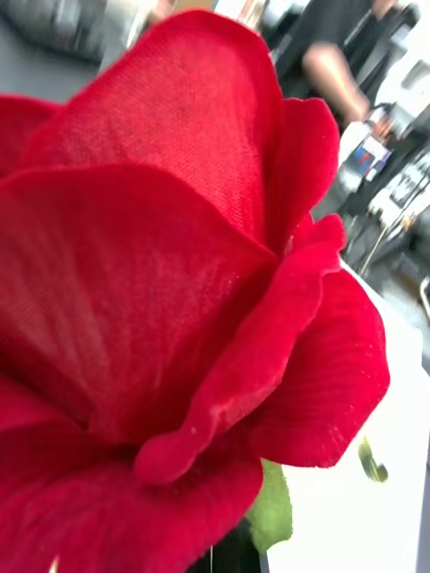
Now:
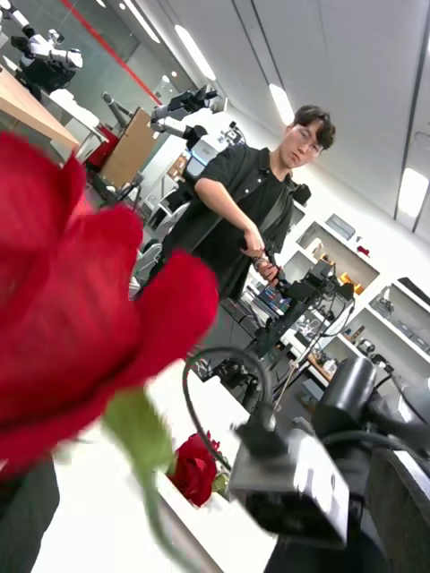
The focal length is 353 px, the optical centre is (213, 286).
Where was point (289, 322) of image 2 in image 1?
[384, 182]
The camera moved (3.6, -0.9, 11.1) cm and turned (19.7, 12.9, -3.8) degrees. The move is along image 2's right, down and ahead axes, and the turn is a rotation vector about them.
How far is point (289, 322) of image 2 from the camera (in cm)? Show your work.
In image 1: (384, 182)
Lens distortion: small
Without the rotation = (384, 182) rotated by (-19.7, -12.9, 3.8) degrees = (292, 317)
Disparity in y = 317 - 322 = -5 px, too small to triangulate
Depth ≈ 111.5 cm
